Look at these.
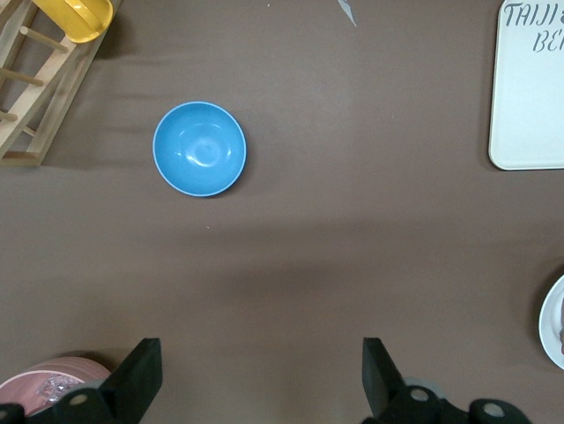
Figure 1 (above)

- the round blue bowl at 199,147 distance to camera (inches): 21
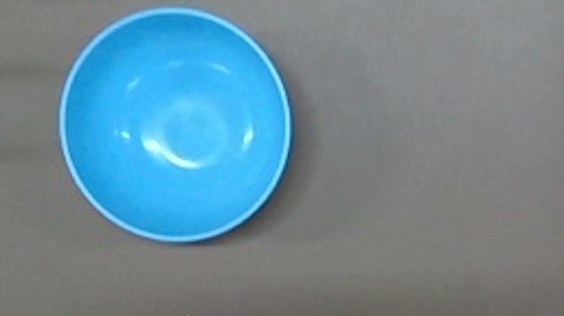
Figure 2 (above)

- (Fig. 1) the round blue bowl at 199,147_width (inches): 5
